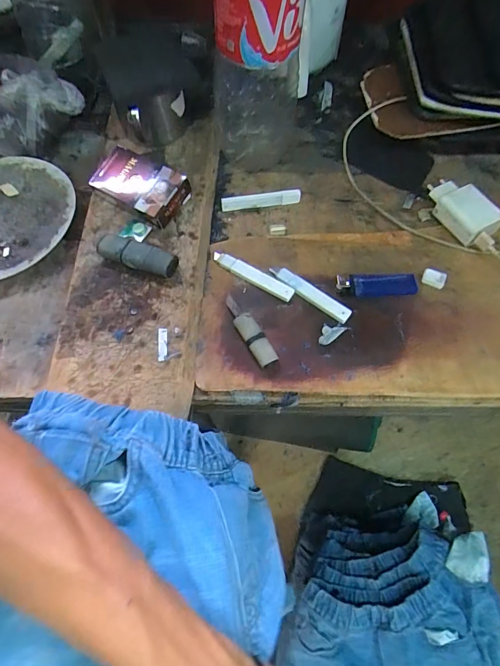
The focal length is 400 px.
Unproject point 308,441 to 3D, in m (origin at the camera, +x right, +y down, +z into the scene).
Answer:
(0.151, 0.283, 1.050)

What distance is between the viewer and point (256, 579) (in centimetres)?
31.6

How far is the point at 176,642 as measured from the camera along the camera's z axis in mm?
224

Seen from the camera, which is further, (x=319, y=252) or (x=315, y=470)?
(x=315, y=470)

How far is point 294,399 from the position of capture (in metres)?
0.370

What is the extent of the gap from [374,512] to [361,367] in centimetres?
80.5

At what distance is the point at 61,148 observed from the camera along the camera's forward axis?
20.10 inches

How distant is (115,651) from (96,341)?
24.0cm

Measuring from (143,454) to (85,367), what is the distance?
111 mm

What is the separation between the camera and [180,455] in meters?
0.325

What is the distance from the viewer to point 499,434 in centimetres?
113.1

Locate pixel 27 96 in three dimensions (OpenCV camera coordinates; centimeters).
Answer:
(-23.9, -25.4, 43.4)

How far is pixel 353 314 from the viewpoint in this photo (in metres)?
0.400

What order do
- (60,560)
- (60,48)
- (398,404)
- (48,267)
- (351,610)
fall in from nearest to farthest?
1. (60,560)
2. (398,404)
3. (48,267)
4. (60,48)
5. (351,610)

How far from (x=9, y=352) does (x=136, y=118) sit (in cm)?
27.2

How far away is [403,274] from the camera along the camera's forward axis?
1.368 feet

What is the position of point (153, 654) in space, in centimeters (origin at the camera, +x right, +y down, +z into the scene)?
(-5.1, 17.1, 21.5)

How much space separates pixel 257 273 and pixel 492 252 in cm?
25.3

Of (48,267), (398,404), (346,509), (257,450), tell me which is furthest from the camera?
(257,450)

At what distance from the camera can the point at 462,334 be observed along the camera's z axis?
39.6cm

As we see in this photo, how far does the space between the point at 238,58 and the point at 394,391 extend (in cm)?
33.8

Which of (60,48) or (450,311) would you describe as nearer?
(450,311)
